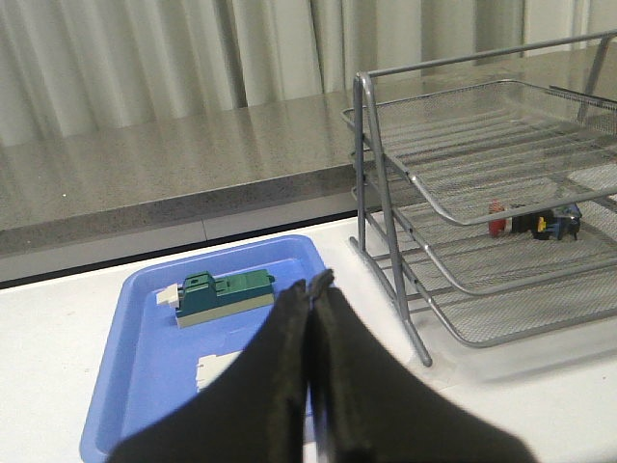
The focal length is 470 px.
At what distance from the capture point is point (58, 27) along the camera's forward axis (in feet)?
3.750

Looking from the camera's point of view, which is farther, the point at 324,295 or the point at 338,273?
the point at 338,273

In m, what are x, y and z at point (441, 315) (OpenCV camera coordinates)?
(0.121, 0.097, 0.436)

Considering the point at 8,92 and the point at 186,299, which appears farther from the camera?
the point at 8,92

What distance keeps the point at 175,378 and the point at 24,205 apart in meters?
0.467

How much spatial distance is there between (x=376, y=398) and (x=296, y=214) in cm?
71.2

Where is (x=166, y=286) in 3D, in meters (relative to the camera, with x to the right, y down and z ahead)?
(-0.198, 0.107, 0.658)

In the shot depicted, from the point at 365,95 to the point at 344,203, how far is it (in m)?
0.336

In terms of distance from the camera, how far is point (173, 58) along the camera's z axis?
1.190m

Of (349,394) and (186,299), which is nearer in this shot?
(349,394)

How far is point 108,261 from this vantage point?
753 millimetres

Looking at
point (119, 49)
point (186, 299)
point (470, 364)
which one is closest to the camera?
point (470, 364)

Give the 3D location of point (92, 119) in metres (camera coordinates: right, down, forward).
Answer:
(-0.566, -0.237, 1.241)

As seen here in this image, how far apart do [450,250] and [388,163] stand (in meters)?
0.215

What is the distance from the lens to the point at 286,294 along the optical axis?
0.371 ft

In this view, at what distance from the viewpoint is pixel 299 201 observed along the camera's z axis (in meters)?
0.767

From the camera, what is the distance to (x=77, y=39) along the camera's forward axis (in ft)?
3.798

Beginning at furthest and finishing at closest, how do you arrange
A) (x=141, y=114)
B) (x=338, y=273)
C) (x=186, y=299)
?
(x=141, y=114)
(x=338, y=273)
(x=186, y=299)

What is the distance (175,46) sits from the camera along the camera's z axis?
3.899 ft

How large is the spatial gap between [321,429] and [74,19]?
128.7cm

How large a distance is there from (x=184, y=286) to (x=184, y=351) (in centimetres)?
7.6

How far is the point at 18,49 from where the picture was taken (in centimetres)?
115.1

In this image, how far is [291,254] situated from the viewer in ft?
2.249
